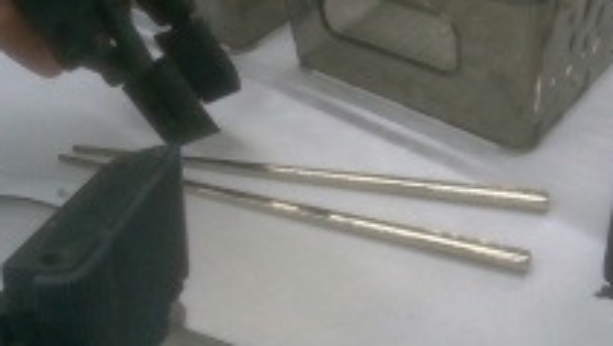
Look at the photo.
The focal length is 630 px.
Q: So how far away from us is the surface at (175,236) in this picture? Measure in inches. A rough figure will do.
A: 4 inches
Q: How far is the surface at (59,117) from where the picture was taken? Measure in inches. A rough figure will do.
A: 15 inches
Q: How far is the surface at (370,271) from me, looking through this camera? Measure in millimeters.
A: 248 millimeters
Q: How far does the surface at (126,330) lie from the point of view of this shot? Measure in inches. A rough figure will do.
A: 3 inches
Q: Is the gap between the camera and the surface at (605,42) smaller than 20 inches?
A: yes
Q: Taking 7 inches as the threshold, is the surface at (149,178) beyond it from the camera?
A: no
